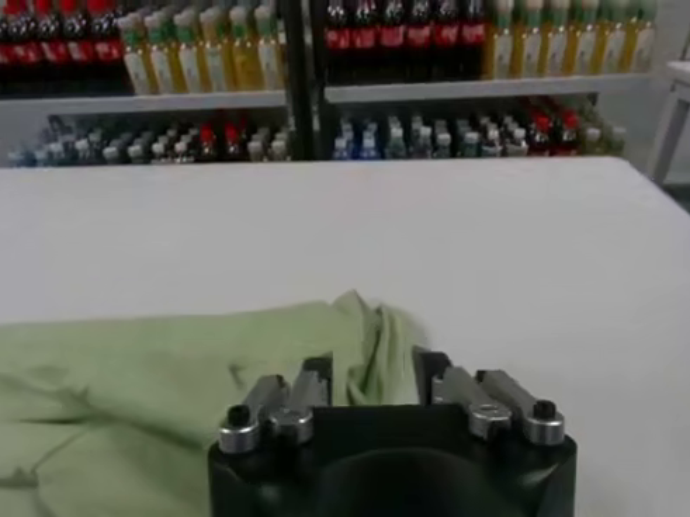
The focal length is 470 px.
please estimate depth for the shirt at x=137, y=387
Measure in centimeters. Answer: Measured from the camera, the shirt at x=137, y=387 is 32.4 centimeters away.
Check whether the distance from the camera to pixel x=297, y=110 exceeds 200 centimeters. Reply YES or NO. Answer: NO
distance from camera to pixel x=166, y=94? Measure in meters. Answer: Pixel x=166, y=94 has a depth from the camera of 1.319 meters.
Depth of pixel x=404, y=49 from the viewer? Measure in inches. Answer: Relative to the camera, pixel x=404, y=49 sits at a depth of 49.1 inches.
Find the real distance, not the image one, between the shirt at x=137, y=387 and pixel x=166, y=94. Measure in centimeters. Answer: Straight-line distance, the shirt at x=137, y=387 to pixel x=166, y=94: 118.8 centimeters.
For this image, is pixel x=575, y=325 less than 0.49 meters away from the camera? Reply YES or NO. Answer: YES
